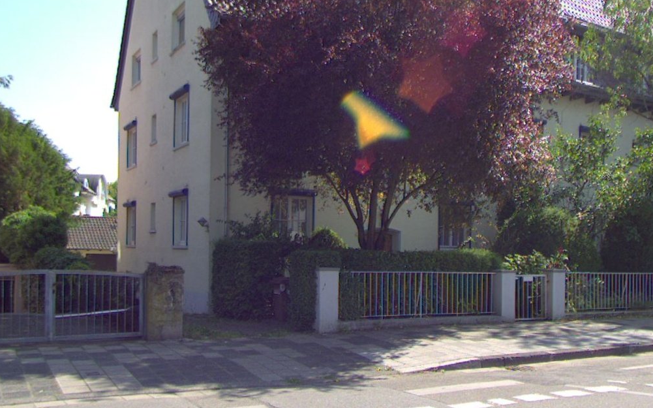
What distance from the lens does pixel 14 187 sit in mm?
27552

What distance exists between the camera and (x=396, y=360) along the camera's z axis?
9.11m

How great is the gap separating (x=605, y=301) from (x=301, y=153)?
29.0ft

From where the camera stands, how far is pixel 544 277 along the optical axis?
15.1m

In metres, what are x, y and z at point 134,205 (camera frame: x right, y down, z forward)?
(-7.16, 0.04, 23.67)

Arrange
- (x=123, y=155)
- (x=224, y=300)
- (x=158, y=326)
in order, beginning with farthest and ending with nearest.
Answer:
(x=123, y=155)
(x=224, y=300)
(x=158, y=326)

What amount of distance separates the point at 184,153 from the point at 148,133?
13.8 ft

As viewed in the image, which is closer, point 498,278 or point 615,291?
point 498,278

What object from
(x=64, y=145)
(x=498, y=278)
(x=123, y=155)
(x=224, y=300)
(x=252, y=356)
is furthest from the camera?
(x=64, y=145)

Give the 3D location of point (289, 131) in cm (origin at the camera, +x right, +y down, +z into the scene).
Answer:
(-70, -131, 1224)

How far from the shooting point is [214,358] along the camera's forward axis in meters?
8.56

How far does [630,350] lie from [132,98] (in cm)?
1926

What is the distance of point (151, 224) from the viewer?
21.7 meters

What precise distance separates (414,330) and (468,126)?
355 cm

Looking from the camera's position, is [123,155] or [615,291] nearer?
[615,291]

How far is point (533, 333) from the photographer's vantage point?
37.8ft

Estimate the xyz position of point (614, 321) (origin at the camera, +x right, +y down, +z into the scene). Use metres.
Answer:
(6.01, 2.36, 13.60)

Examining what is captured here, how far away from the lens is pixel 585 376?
7.96m

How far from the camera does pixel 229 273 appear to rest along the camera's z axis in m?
14.7

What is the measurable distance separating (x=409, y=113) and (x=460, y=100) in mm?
859

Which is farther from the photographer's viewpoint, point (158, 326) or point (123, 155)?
point (123, 155)

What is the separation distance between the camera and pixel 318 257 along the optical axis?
39.6 feet

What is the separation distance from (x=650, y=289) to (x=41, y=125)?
27988 mm
